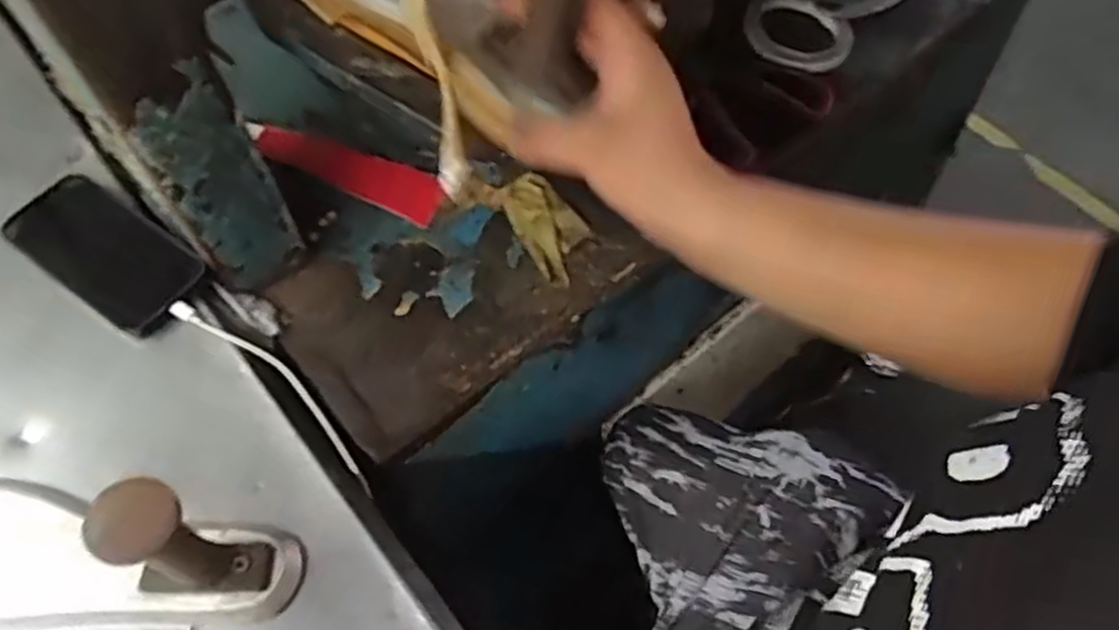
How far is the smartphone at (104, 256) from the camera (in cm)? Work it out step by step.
Edges: (27, 202), (173, 316)
True size across the line of sight ≈ 13.0 cm
Size in pixels = √((173 − 27)² + (316 − 202)²) = 185 px
Focal length ≈ 800 px
Distance = focal length × true size ÷ size in pixels = 800 × 13.0 ÷ 185 = 56.2 cm
